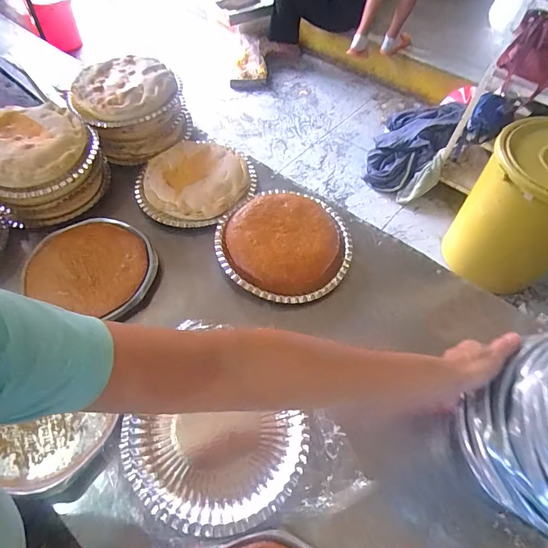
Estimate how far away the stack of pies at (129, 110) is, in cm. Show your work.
Edges: (89, 64), (146, 162)
Real span ≈ 22.7 cm
Span in the image = √((146 − 89)² + (162 − 64)²) = 113 px
Focal length ≈ 390 px
Distance = focal length × real span / span in the image = 390 × 22.7 / 113 = 78.3 cm
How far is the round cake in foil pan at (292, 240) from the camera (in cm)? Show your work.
Edges: (214, 246), (353, 246)
Real span ≈ 22.7 cm
Span in the image = 353 − 214 = 139 px
Distance = focal length × real span / span in the image = 390 × 22.7 / 139 = 63.7 cm
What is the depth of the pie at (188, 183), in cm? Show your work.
Edges: (134, 186), (257, 185)
Real span ≈ 22.4 cm
Span in the image = √((257 − 134)² + (186 − 185)²) = 123 px
Distance = focal length × real span / span in the image = 390 × 22.4 / 123 = 71.0 cm
